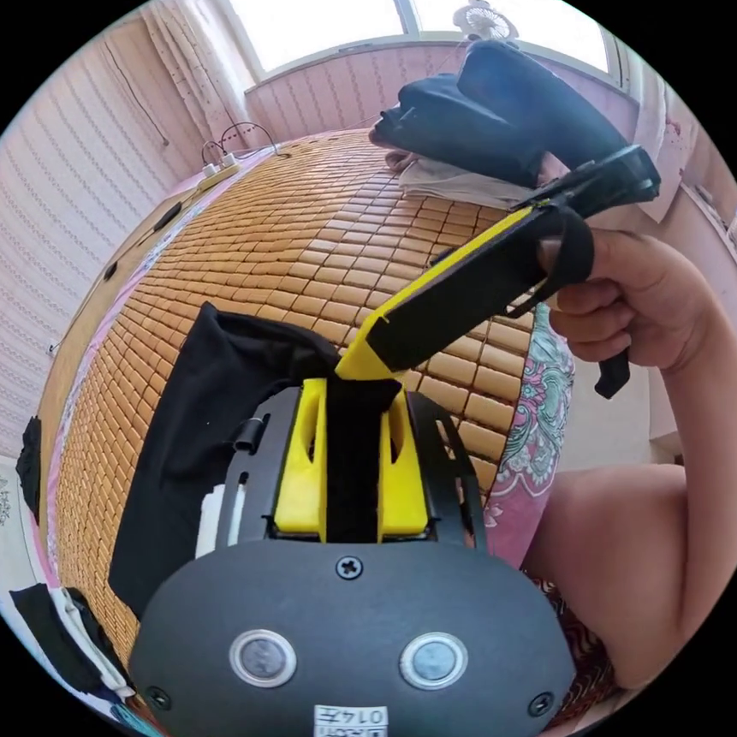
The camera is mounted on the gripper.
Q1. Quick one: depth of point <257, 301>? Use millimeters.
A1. Close to 270 millimeters.

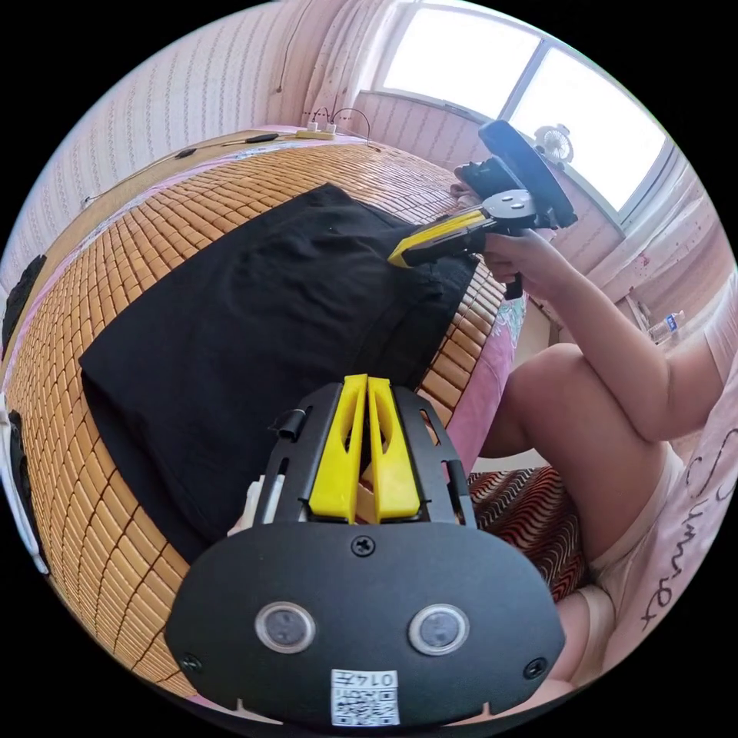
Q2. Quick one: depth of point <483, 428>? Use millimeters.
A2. Close to 206 millimeters.

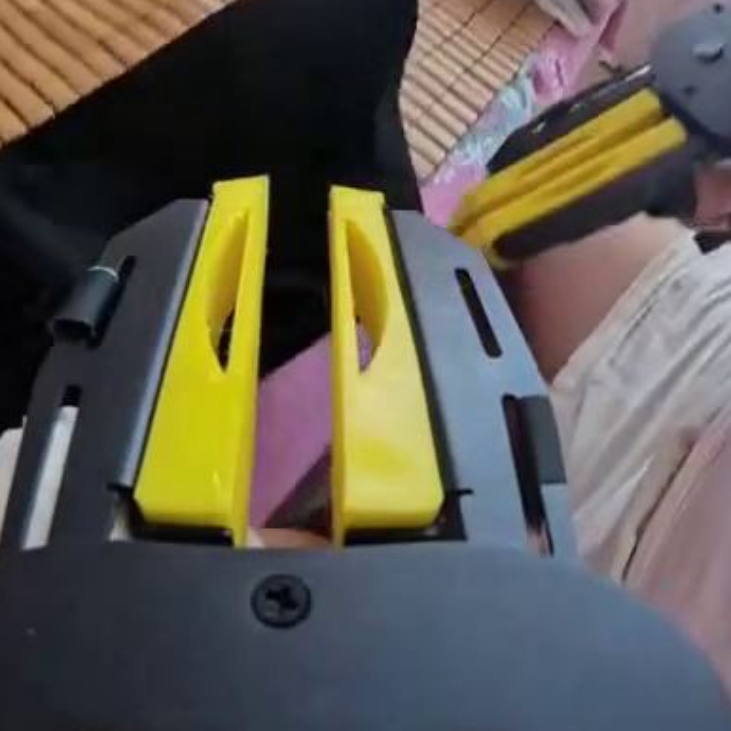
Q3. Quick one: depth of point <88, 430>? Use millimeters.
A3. Close to 70 millimeters.

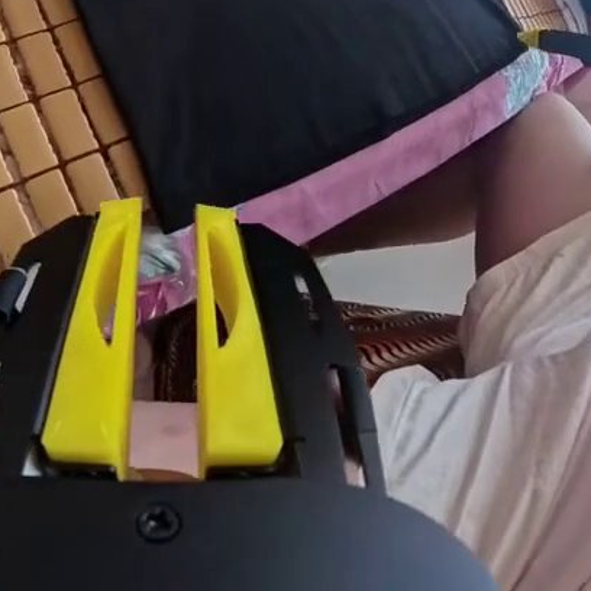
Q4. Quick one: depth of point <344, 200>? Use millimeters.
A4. Close to 289 millimeters.

